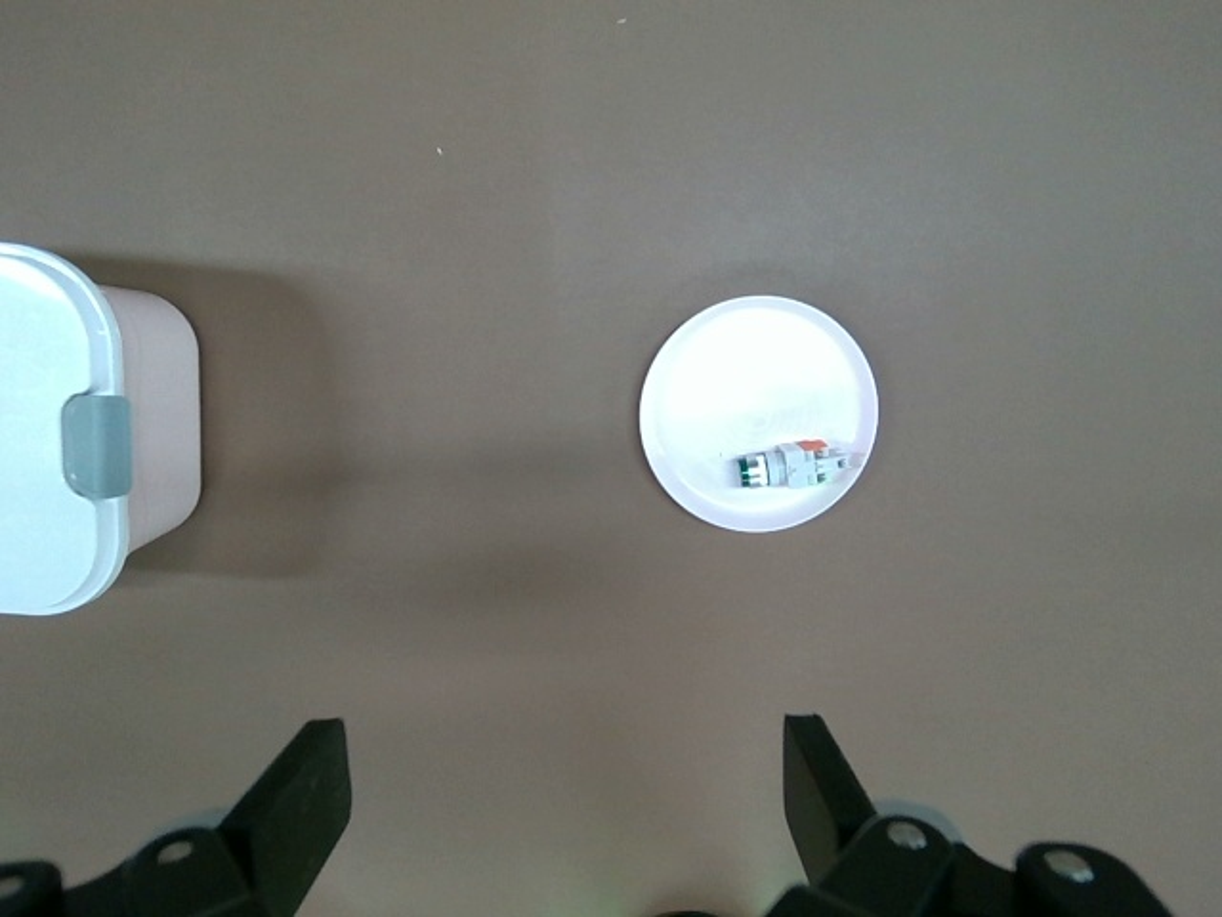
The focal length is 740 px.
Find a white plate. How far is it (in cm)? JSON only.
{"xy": [757, 373], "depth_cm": 58.4}
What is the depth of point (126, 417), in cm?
46.3
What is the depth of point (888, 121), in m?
0.550
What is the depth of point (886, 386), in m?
0.585
